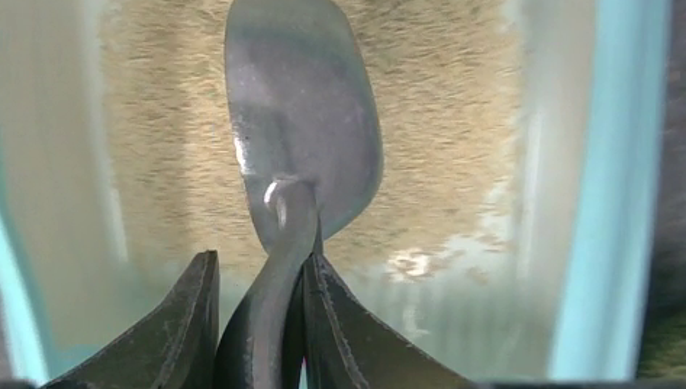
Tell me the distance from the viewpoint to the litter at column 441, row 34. approx. 370 millimetres
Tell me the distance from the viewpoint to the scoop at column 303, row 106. approx. 169 millimetres
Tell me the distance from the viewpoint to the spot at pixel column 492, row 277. approx. 407 millimetres
